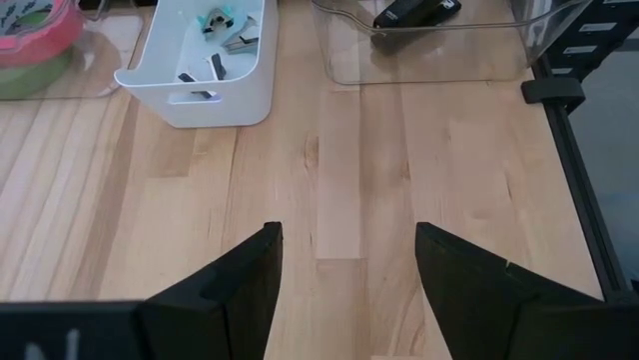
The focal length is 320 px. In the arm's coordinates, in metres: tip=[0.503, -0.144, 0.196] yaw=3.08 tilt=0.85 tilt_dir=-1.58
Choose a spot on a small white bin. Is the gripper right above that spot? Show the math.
Small white bin: at (178, 49)
Going straight down, the gripper lands at: (348, 313)
Error right in the image ≈ -0.198 m
Error up in the image ≈ 0.301 m
Image right, in the arm's axes = (cos(yaw), sin(yaw)) = (cos(3.08), sin(3.08)) = (-0.998, 0.062)
Image up, in the arm's axes = (-sin(yaw), cos(yaw)) = (-0.062, -0.998)
Move = error right × image right + error up × image up = -0.198 × (-0.998, 0.062) + 0.301 × (-0.062, -0.998) = (0.179, -0.313) m
Goal = tip + move = (0.503, -0.144) + (0.179, -0.313) = (0.682, -0.457) m
Distance to move = √(0.179² + (-0.313)²) = 0.361 m
Lined up (within 0.02 m)? 0.361 ≥ 0.02, so no
